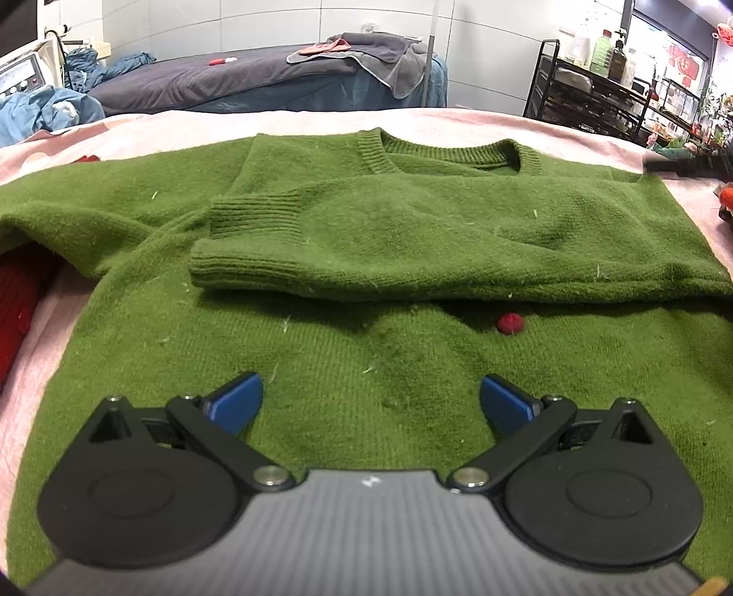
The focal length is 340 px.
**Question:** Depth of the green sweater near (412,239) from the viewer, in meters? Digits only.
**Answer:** 0.173

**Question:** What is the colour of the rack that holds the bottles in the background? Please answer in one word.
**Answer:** Black

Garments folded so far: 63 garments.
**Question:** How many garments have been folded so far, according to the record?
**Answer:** 63 garments

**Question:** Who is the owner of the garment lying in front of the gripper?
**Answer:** The photo does not show who owns the garment, so I cannot tell.

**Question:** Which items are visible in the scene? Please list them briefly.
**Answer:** Sweater, bed cover, bottles, black rack, folded cloths, gripper.

